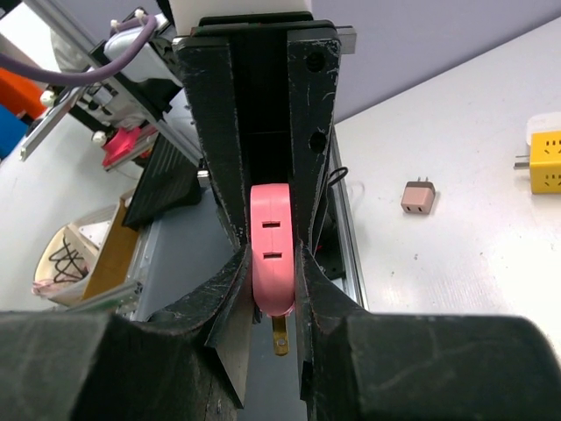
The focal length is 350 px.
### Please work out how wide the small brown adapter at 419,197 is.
Roughly 4.8cm.

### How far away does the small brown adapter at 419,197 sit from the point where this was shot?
About 52.6cm from the camera.

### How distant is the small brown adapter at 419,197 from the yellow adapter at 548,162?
Looks like 16.5cm.

